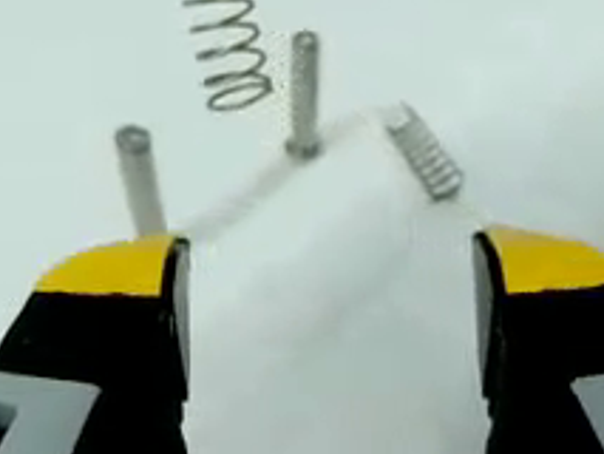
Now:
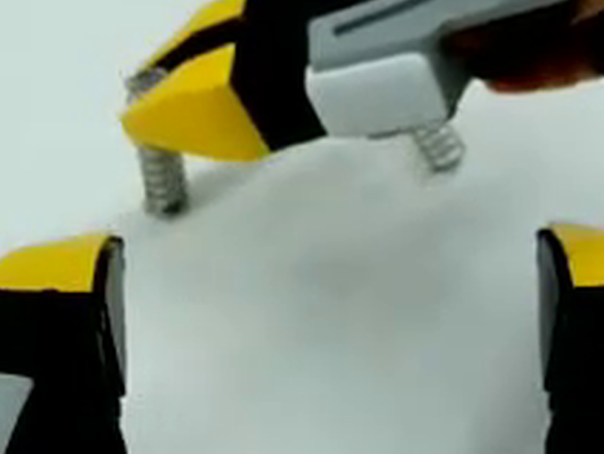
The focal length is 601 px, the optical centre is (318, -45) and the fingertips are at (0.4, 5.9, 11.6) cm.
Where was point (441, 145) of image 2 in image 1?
[439, 174]
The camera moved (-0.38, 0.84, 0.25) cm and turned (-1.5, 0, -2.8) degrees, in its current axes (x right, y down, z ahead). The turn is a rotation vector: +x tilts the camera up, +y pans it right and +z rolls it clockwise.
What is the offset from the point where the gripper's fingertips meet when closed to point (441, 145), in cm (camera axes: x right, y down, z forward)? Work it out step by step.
Match in image 1: (439, 174)
Lens distortion: too large to triangulate
Depth ~ 23.4 cm
Right of the camera ~ 5.0 cm
Down from the camera ~ 7.8 cm
Offset = (right, down, depth) - fingertips = (5.0, 7.8, 23.4) - (0.4, 5.9, 11.6) = (4.6, 1.9, 11.8) cm
Between the fingers? no
